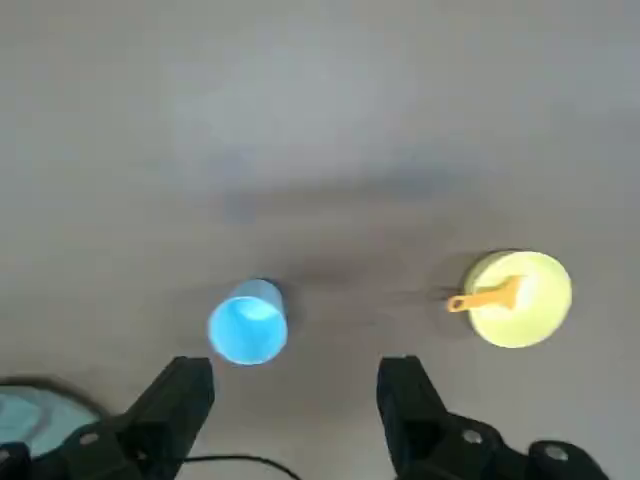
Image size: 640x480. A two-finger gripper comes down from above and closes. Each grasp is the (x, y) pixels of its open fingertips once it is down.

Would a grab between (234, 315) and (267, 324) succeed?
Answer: No

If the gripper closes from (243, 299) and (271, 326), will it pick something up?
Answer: No

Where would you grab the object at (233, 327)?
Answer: [[210, 309], [291, 330]]

